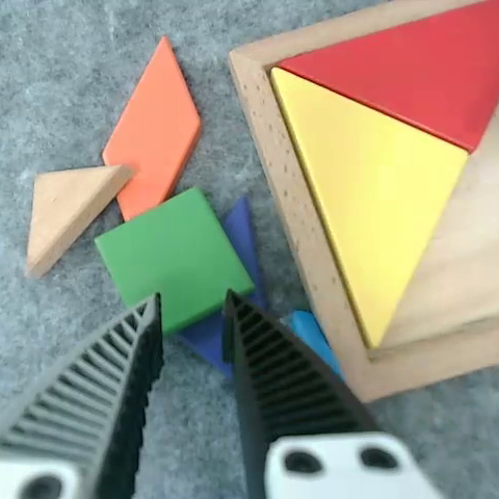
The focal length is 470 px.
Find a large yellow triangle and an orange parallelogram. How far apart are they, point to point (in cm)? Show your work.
Large yellow triangle: at (374, 199), depth ≈ 14.6 cm
Orange parallelogram: at (153, 129), depth ≈ 15.7 cm
Difference in the image plane ≈ 7.4 cm
Depth difference = 15.7 - 14.6 = 1.1 cm
Distance = sqrt(difference in the image plane^2 + depth difference^2) = sqrt(7.4^2 + 1.1^2) = 7.5 cm
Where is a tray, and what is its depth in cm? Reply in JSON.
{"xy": [286, 177], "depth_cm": 15.0}
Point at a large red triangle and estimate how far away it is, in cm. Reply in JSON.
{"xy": [421, 62], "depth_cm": 15.5}
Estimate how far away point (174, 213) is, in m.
0.139
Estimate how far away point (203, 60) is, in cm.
16.9
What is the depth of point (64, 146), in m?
0.165
